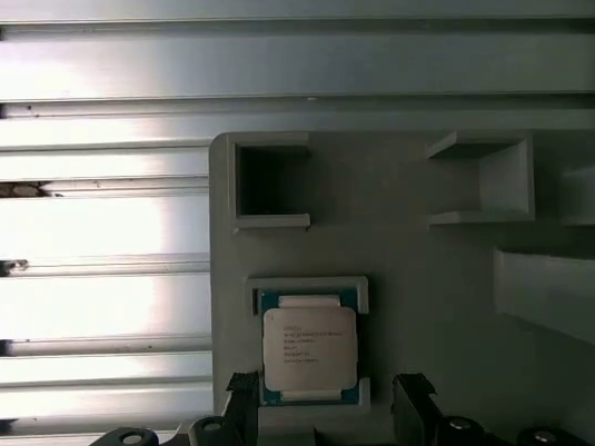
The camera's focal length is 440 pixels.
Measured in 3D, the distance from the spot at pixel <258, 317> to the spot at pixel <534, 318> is 5 inches.
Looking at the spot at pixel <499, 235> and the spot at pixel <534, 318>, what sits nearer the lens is the spot at pixel <534, 318>.
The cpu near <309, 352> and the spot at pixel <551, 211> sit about 5 inches from each other.
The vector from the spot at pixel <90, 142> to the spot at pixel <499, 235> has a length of 8 inches.
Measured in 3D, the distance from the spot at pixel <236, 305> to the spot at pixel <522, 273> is 5 inches.
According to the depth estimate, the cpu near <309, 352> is 8 inches from the camera.
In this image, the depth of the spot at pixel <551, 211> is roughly 9 inches.
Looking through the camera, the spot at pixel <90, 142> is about 9 inches away.
